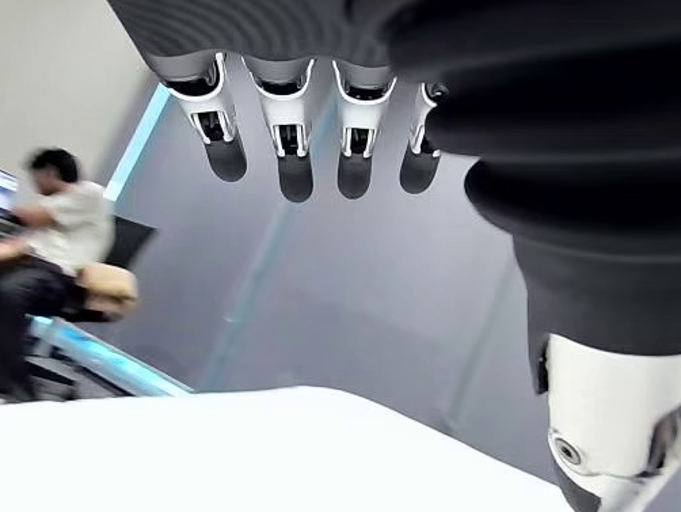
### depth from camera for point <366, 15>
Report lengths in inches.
2.6 inches.

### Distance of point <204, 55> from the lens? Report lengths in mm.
105 millimetres.

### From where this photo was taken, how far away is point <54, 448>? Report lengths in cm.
30.8 centimetres.

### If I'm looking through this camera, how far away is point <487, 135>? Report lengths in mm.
60 millimetres.

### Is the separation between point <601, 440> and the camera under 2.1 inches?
Nope.

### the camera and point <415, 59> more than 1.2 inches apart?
Yep.

